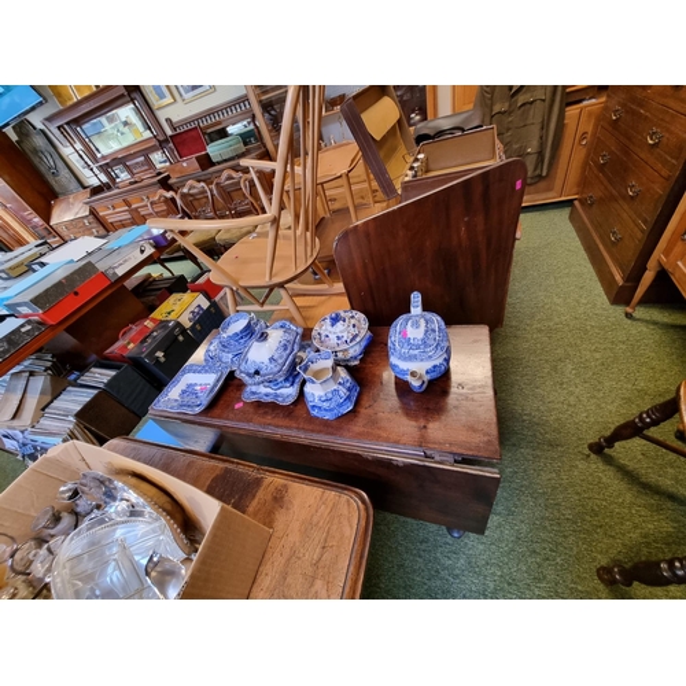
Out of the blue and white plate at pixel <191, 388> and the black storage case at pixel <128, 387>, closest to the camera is the blue and white plate.
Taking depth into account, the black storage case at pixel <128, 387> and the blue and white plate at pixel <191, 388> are 66.7 cm apart.
